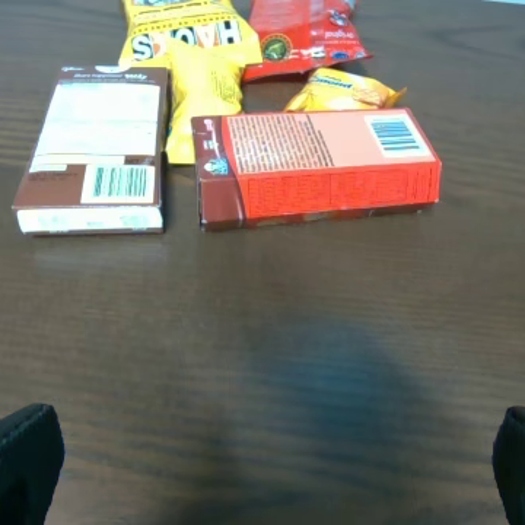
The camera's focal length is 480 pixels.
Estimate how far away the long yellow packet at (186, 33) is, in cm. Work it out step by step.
True size ≈ 10.0 cm
Edges: (129, 33), (255, 33)
Size in pixels = 255 − 129 = 126 px
Distance = focal length × true size / size in pixels = 480 × 10.0 / 126 = 38.1 cm
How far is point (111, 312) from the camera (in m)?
0.242
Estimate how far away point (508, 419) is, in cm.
9.2
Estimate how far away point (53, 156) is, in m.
0.271
